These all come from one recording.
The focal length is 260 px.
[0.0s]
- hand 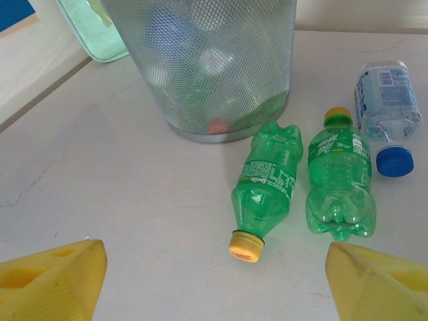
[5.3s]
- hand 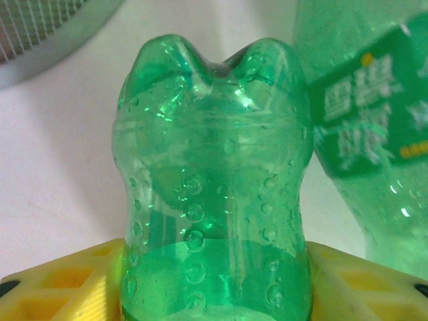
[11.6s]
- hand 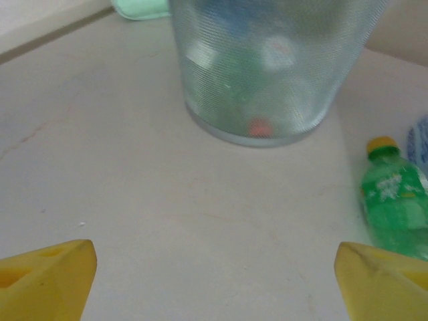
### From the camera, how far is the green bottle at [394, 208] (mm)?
About 226 millimetres

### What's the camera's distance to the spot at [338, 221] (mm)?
About 276 millimetres

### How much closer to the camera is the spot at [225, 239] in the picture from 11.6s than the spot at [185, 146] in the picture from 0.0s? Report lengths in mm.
130 millimetres

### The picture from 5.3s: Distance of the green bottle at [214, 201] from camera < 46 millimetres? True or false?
False

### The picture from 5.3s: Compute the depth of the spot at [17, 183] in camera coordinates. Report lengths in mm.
About 122 millimetres

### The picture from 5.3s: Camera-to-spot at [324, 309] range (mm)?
About 70 millimetres

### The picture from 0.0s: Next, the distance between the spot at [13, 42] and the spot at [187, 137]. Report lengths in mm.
About 476 millimetres

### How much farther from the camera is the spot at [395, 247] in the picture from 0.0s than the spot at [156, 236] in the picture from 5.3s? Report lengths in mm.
181 millimetres

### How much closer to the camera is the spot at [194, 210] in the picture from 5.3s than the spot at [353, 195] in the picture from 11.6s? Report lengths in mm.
230 millimetres

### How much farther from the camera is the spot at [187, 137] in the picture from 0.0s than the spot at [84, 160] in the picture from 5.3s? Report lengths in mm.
275 millimetres

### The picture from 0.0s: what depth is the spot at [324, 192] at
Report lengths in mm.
About 245 millimetres

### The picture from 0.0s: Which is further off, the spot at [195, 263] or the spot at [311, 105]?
The spot at [311, 105]

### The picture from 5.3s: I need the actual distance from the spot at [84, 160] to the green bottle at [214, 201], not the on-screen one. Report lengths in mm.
About 81 millimetres

